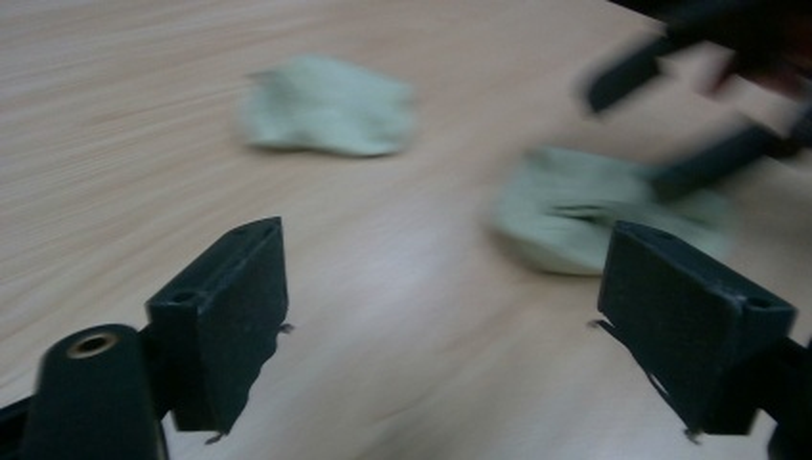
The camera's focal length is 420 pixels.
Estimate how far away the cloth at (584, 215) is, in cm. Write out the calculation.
Actual span: about 12.8 cm
Edges: (499, 199), (728, 243)
Span in the image = sqrt((728 - 499)^2 + (243 - 199)^2) = 233 px
Depth = focal length * actual span / span in the image = 420 * 12.8 / 233 = 23.1 cm
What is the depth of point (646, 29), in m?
0.441
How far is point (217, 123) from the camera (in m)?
0.245
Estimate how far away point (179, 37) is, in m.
0.317
